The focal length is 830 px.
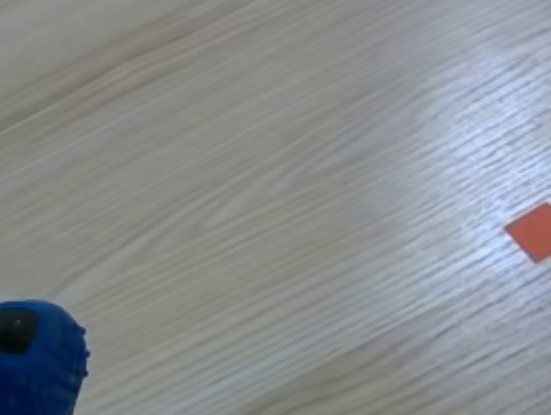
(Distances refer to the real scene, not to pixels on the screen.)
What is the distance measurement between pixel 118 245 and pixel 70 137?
0.209 feet

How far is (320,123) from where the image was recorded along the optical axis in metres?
0.357

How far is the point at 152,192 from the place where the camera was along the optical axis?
1.183 ft

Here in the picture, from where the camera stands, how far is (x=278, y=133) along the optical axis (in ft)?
1.181

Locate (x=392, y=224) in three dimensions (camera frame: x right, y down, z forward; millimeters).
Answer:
(46, 7, 326)

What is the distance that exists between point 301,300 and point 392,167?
67mm

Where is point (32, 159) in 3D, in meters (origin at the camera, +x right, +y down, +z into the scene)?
(-0.109, -0.021, 0.385)

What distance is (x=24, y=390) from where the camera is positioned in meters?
0.097

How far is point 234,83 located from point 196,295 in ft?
0.336

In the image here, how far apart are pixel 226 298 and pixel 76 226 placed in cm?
7.8

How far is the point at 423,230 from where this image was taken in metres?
0.322

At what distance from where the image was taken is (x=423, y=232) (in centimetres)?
32.2

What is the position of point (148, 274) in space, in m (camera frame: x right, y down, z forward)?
(-0.052, 0.028, 0.342)

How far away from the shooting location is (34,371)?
0.098 meters

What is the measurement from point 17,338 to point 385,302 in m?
0.226

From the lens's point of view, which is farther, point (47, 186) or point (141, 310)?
point (47, 186)

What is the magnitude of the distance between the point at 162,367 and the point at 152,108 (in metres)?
0.123

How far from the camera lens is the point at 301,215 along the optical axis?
33.8 centimetres

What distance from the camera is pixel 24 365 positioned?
0.097 m
